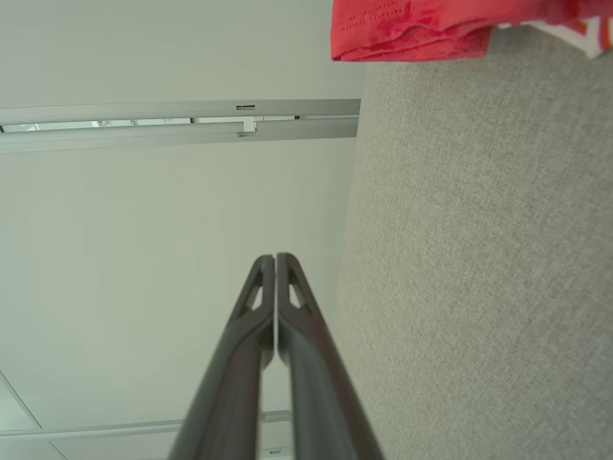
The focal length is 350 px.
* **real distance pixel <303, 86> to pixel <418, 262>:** 20 inches
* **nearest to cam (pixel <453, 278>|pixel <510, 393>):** pixel <510, 393>
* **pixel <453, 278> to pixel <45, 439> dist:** 58 inches
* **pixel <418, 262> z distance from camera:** 10 inches
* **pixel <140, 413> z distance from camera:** 42 inches
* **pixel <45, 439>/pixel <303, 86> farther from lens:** pixel <45, 439>
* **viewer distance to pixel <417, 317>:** 10 inches
